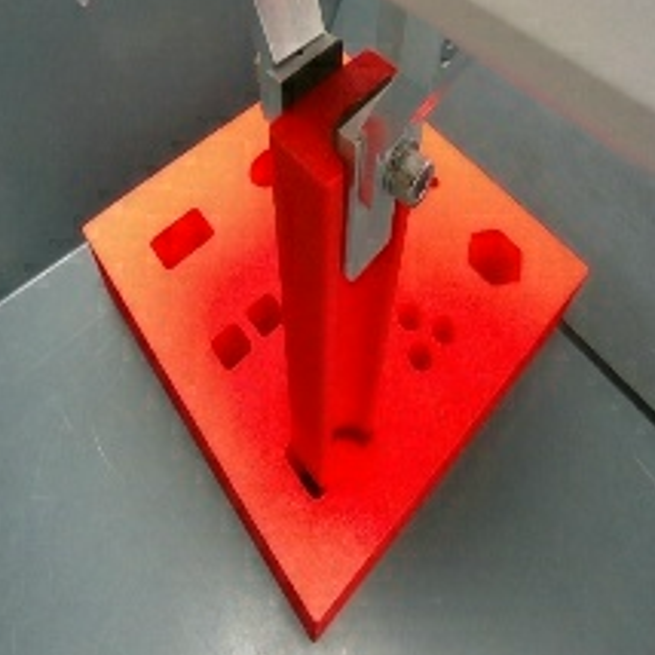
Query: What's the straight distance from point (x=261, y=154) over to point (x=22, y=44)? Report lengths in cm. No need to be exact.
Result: 16
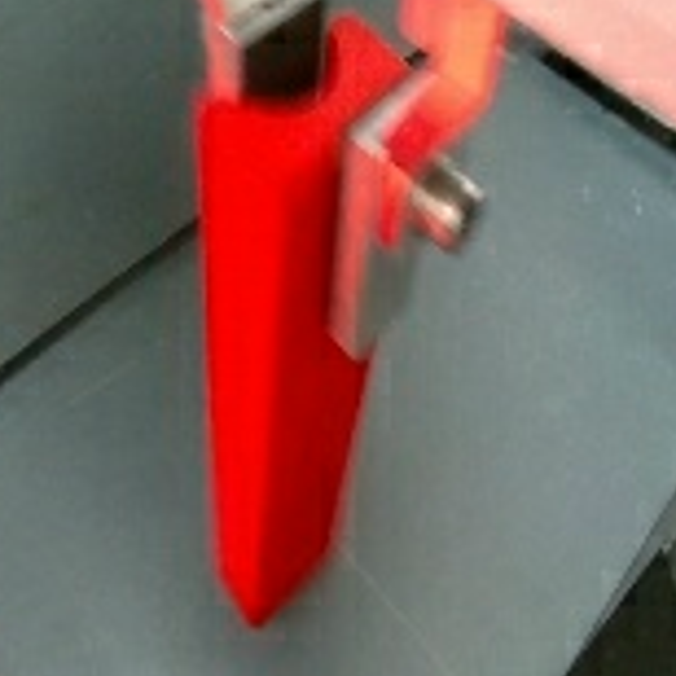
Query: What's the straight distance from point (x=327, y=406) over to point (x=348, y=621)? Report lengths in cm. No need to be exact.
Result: 8
